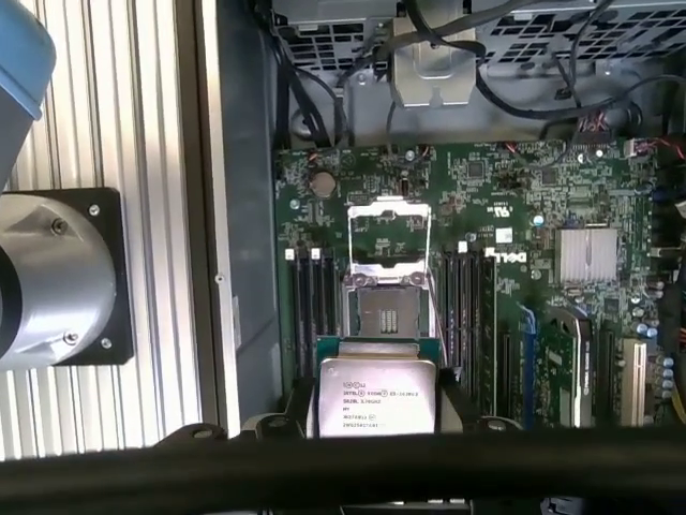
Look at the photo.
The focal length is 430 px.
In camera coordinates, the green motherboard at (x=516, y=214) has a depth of 13.4 in.
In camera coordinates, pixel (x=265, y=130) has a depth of 13.2 in.
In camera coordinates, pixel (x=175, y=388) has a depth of 15.3 in.
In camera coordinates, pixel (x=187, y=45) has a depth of 7.6 in.
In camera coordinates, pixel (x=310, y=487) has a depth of 3.4 in.
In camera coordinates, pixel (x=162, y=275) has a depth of 15.0 in.
